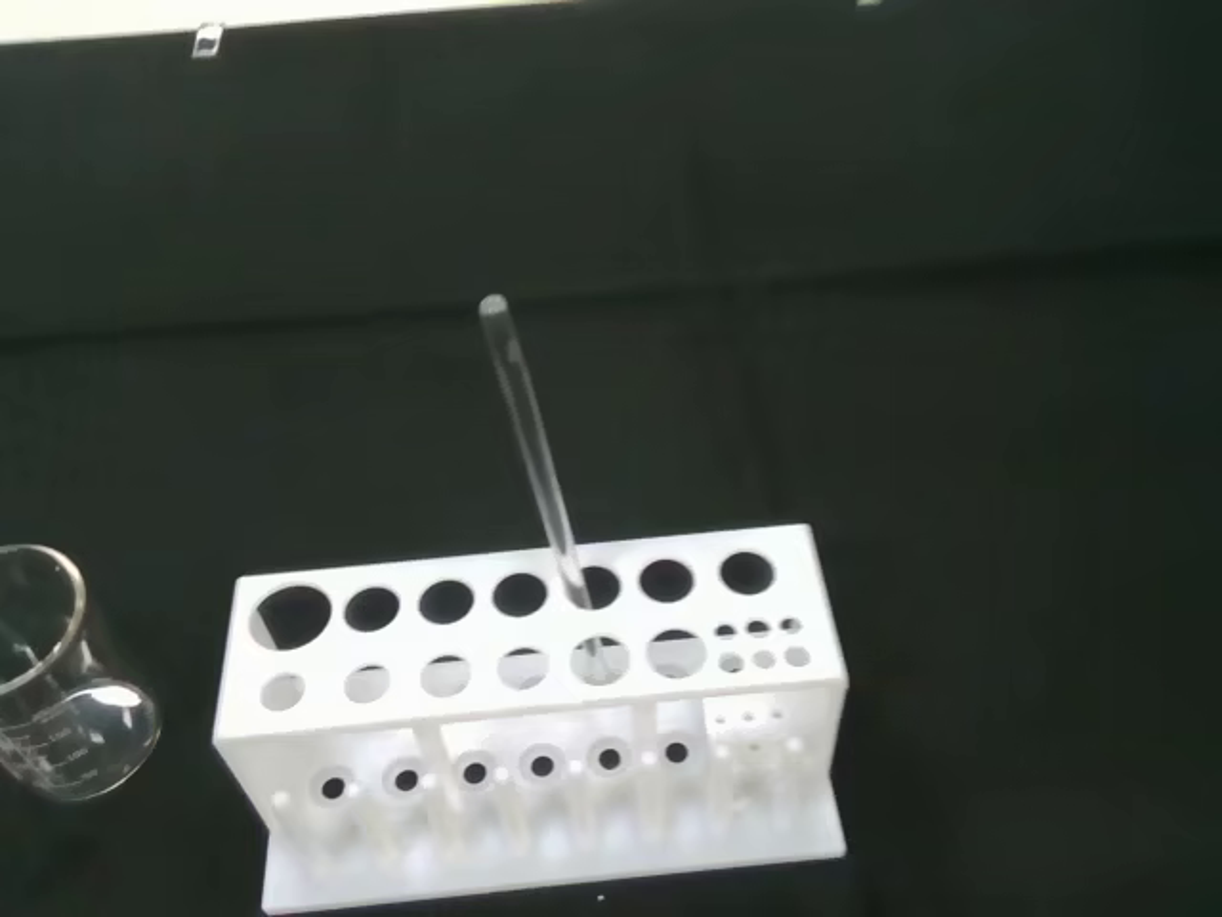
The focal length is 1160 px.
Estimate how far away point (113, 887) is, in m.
0.470
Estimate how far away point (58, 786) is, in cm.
48.1
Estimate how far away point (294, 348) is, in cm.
66.7
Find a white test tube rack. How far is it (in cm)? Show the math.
Pixel: (440, 753)
Edges: (219, 749), (844, 690)
Size in the image = √((844 − 219)² + (749 − 690)²) = 628 px
Real size ≈ 22.6 cm
Depth = focal length × real size ÷ size in the image = 1160 × 22.6 ÷ 628 = 41.7 cm
